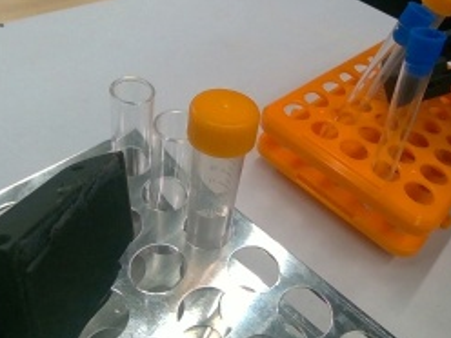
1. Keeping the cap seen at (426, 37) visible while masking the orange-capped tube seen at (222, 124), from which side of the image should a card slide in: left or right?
left
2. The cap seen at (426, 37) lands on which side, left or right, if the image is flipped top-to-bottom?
right
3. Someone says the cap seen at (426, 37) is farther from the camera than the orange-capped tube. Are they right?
yes
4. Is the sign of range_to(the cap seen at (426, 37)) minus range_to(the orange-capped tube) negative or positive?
positive
